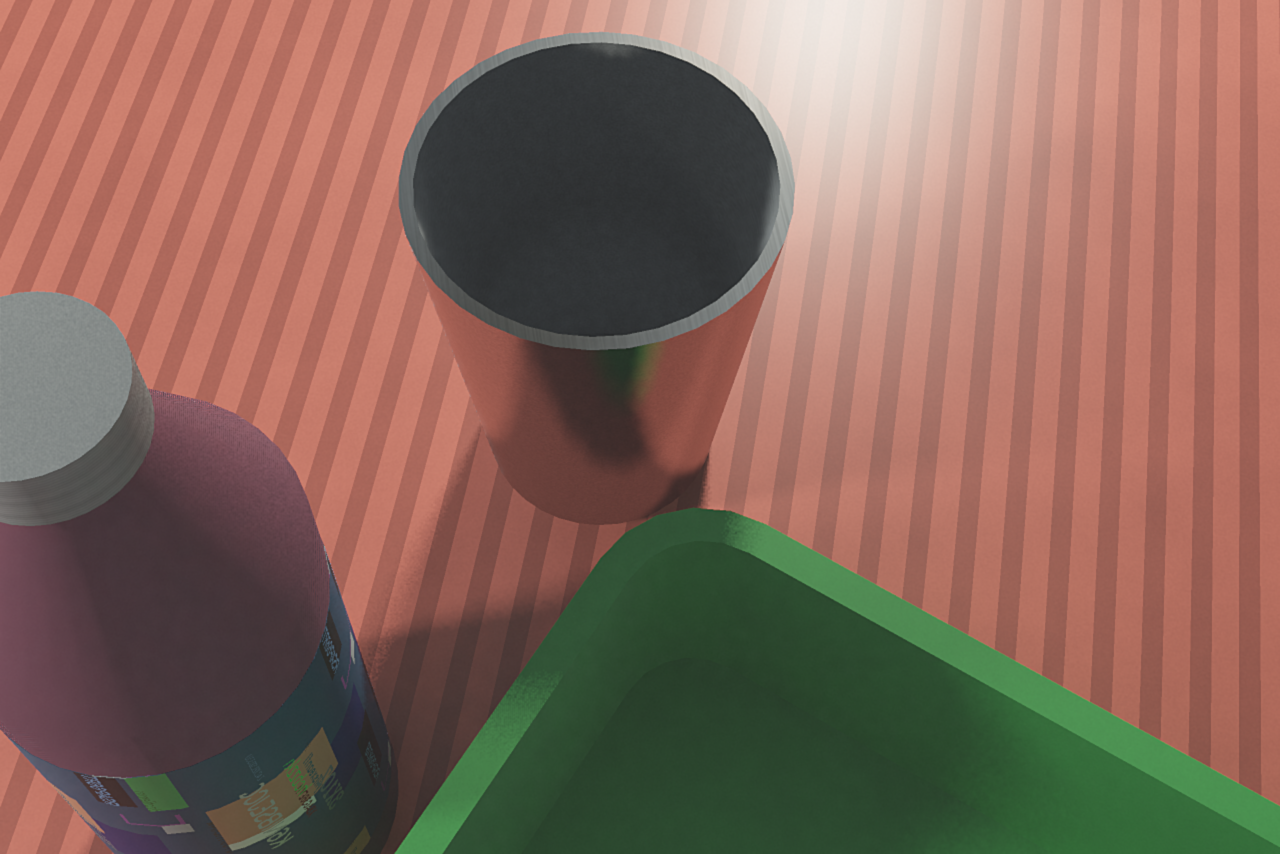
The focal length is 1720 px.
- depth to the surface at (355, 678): 32.6 cm
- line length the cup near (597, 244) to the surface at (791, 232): 7.1 cm
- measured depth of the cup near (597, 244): 42.0 cm
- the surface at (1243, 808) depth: 32.3 cm
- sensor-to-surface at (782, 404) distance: 44.2 cm
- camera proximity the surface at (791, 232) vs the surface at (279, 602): the surface at (279, 602)
